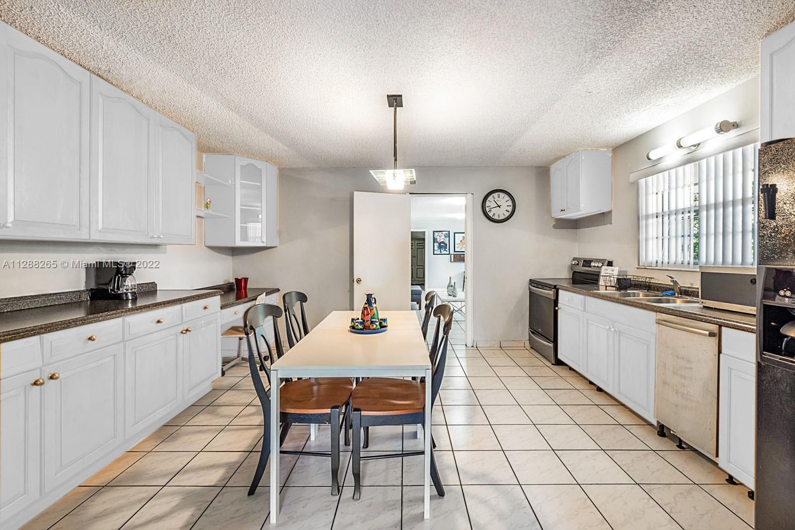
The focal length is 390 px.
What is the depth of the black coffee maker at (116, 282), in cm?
271.3
